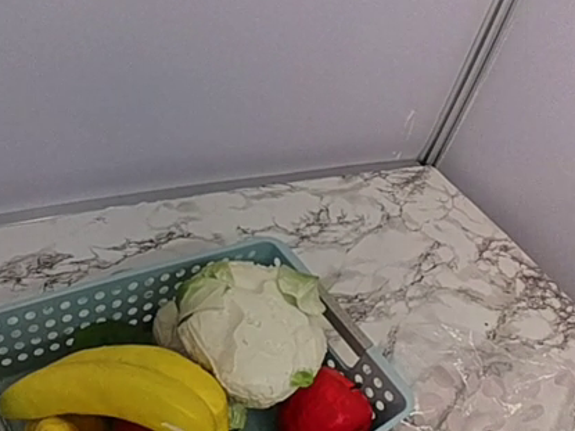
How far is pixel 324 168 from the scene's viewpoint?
2.477 feet

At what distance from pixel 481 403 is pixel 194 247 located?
37.0 cm

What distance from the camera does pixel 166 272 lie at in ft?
1.261

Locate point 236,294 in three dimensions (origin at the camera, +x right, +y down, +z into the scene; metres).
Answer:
(-0.037, 0.057, 0.332)

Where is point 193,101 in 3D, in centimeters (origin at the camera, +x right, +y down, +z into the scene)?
(-11.4, -13.9, 55.3)

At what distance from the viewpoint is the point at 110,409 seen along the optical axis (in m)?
0.244

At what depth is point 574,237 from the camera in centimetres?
69.8

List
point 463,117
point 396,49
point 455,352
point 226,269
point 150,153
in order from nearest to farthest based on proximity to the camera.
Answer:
point 226,269
point 455,352
point 150,153
point 396,49
point 463,117

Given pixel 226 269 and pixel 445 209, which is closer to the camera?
pixel 226 269

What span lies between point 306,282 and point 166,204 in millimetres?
275

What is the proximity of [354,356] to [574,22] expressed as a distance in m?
0.641

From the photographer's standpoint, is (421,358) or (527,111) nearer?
(421,358)

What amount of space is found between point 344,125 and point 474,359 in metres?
0.405

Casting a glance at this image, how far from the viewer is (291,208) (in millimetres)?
638

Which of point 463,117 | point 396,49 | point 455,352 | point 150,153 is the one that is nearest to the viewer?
point 455,352

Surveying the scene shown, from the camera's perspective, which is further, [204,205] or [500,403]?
[204,205]

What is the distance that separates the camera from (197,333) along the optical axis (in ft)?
1.015

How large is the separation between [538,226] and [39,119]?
30.91 inches

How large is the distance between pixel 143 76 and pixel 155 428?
0.384 meters

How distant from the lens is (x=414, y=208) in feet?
2.407

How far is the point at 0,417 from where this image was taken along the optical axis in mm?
261

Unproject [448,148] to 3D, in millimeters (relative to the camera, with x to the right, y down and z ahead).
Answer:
(322, -134, 896)

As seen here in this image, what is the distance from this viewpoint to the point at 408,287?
0.578 metres
